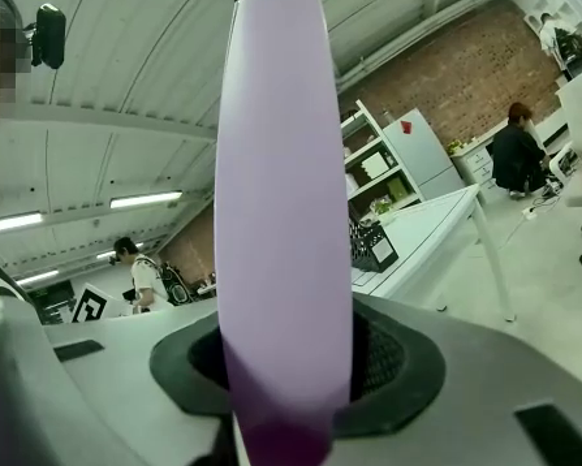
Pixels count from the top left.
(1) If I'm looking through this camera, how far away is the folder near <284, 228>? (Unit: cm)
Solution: 7.2 centimeters
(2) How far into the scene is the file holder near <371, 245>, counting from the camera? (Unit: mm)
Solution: 604 millimeters
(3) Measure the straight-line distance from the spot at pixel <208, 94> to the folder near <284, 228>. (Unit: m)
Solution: 2.751 meters
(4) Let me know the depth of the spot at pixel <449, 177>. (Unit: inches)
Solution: 78.0 inches
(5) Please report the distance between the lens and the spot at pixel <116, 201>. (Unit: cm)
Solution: 232.2 centimeters
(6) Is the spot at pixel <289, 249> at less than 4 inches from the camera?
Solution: yes
